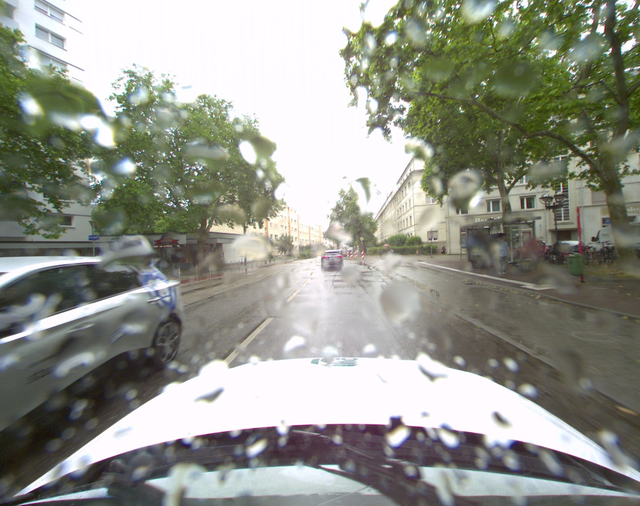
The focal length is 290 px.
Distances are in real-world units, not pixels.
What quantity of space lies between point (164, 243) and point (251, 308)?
29970 mm

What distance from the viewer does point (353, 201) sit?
197 feet

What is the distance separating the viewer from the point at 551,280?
33.2 feet

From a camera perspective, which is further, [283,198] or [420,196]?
[420,196]

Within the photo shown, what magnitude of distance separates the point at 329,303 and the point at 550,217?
35066mm

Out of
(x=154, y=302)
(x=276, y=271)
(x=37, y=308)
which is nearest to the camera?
(x=37, y=308)

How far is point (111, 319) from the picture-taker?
121 inches

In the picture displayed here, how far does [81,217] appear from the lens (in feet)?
110

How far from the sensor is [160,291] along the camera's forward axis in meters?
3.95

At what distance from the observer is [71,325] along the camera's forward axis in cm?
258

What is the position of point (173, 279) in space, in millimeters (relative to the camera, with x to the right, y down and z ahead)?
(-1992, 350, 4045)

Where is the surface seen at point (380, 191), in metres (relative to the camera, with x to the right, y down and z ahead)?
(13.94, -13.89, 65.35)

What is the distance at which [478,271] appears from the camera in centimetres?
1459

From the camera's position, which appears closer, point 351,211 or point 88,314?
point 88,314

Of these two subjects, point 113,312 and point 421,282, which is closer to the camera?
point 113,312

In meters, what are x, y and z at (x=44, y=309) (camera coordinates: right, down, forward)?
(-2.39, 0.49, 2.63)

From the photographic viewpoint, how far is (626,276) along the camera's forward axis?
31.1 ft

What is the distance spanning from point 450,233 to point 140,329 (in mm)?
38182

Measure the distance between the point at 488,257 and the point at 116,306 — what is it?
17421mm

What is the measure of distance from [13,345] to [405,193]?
189ft

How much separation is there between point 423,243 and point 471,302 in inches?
1605

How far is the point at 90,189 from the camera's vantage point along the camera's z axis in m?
28.2

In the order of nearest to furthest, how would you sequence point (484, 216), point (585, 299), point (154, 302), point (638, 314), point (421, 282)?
point (154, 302) → point (638, 314) → point (585, 299) → point (421, 282) → point (484, 216)
